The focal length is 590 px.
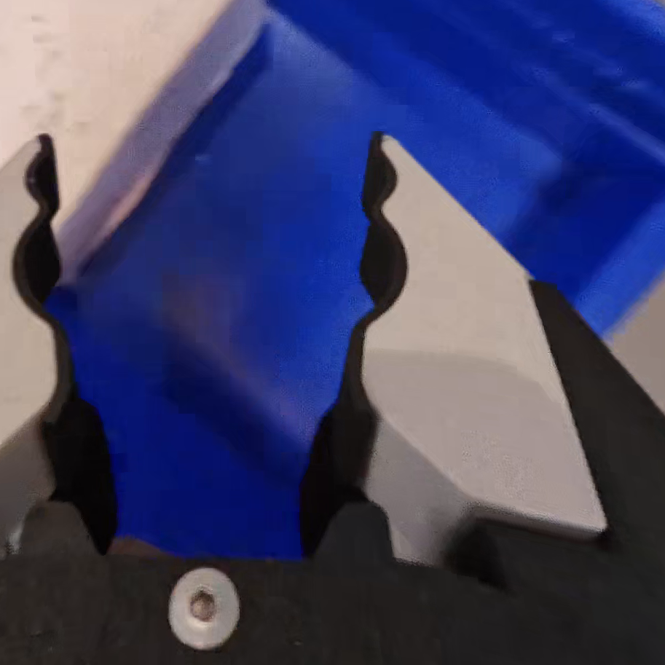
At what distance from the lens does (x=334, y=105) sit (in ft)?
0.778

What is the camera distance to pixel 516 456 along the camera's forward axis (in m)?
0.076

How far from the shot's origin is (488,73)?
21.3 centimetres

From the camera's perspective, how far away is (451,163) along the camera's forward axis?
0.246 meters

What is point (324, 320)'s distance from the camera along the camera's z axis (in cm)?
26.2

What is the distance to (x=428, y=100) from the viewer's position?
9.37 inches

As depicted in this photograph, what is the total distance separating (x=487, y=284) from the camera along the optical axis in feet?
0.320
